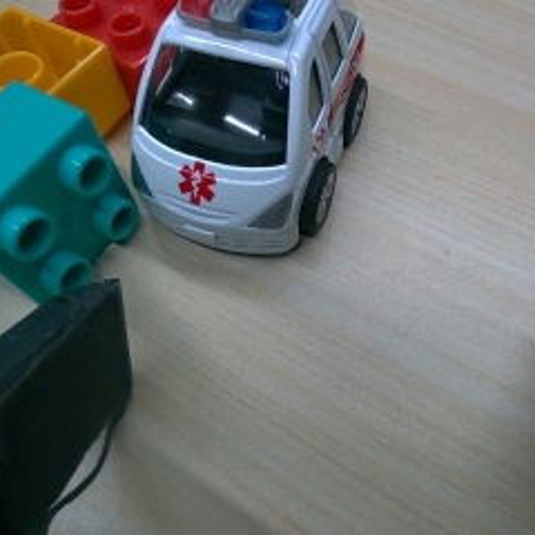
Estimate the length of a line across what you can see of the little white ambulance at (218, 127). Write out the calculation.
Actual span ~ 5.4 cm
Opposite edges: (134, 127), (360, 127)
Span in pixels = 360 - 134 = 226 px
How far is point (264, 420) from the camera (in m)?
0.095
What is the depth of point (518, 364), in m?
0.099
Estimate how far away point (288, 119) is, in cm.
9.2
